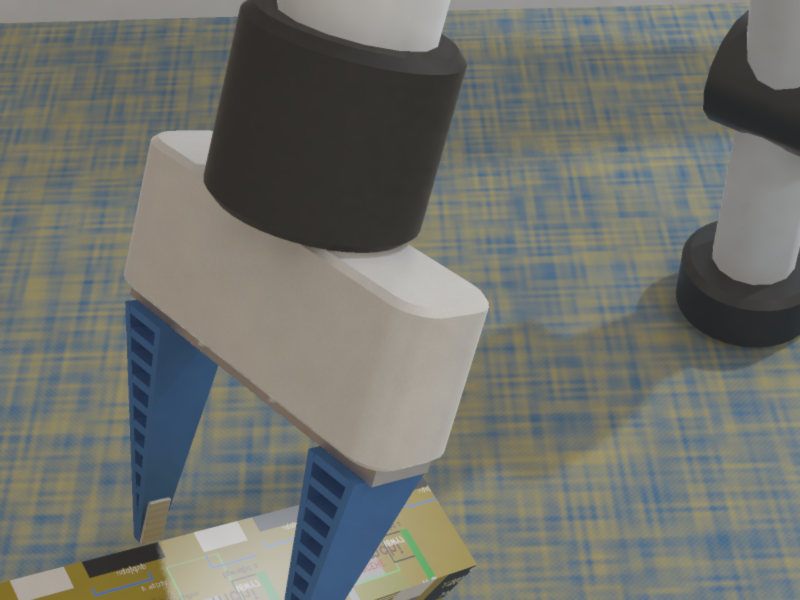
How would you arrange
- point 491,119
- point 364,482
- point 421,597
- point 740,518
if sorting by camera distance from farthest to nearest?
point 491,119
point 740,518
point 421,597
point 364,482

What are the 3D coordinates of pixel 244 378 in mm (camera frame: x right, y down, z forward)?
(-45, 23, 414)

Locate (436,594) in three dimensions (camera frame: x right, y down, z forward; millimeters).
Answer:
(12, 101, 489)

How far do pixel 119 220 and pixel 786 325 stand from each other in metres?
0.390

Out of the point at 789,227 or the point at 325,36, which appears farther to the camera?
the point at 789,227

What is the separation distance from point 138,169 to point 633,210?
0.306 meters

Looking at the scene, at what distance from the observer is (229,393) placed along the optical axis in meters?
0.753

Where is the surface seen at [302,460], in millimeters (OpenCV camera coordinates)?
(-49, 81, 719)

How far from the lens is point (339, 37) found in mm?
362

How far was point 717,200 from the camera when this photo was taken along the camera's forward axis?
865mm

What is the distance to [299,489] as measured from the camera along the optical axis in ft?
2.316

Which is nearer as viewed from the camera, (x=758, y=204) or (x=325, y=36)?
(x=325, y=36)

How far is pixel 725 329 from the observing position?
765 millimetres

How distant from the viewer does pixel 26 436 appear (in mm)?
733

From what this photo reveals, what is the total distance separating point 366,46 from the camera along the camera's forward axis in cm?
36.1

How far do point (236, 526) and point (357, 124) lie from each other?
14.5 cm

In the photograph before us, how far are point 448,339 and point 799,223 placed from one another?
42.0 centimetres

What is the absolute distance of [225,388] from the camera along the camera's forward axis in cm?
75.6

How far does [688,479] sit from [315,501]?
355mm

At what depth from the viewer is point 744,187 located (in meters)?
0.723

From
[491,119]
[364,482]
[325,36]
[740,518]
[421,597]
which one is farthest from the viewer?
[491,119]

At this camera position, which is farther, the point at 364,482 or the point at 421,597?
the point at 421,597

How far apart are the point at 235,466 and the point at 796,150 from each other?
315 millimetres
